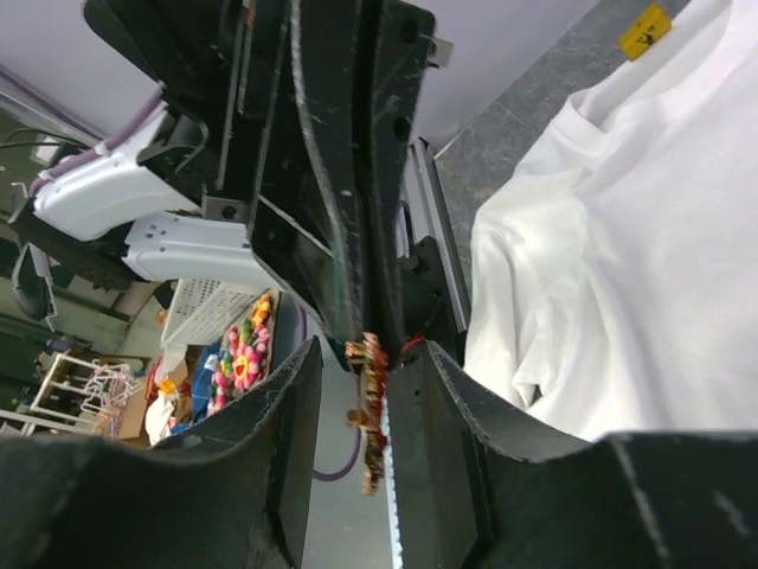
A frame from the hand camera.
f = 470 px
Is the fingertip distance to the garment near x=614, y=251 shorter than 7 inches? no
